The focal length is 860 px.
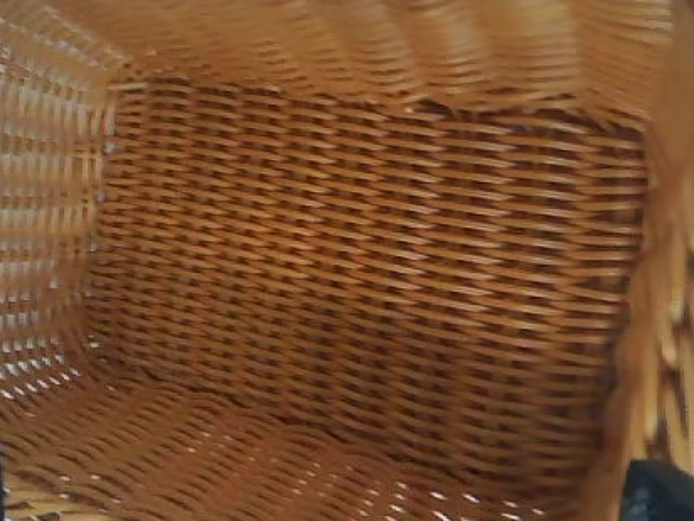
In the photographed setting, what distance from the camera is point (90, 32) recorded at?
0.328 metres

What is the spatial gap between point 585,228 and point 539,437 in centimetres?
6.6

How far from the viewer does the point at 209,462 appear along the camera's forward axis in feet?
0.923

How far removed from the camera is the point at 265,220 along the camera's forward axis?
32.2 cm

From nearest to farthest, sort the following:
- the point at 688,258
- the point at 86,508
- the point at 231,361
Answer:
1. the point at 688,258
2. the point at 86,508
3. the point at 231,361

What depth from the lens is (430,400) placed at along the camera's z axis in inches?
11.26

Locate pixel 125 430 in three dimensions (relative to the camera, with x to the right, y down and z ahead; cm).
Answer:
(-7.9, 6.1, 30.3)

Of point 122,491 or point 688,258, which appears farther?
point 122,491

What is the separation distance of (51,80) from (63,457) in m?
0.149

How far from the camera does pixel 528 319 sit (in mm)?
274

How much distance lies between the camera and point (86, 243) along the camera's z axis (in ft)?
1.175

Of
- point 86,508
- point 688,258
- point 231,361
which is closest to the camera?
point 688,258

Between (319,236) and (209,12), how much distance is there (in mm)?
86

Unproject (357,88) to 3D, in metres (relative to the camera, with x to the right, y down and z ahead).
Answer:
(0.004, -0.059, 0.298)

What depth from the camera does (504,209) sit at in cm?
28.1

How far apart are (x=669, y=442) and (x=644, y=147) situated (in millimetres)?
111

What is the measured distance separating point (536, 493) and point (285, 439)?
3.41 inches

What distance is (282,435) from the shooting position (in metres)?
0.303

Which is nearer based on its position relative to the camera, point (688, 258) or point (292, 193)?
point (688, 258)

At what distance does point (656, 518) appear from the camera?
11.0 centimetres

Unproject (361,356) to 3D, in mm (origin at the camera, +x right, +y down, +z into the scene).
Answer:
(5, 33, 299)

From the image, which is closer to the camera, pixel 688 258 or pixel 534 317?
pixel 688 258

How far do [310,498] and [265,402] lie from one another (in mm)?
60
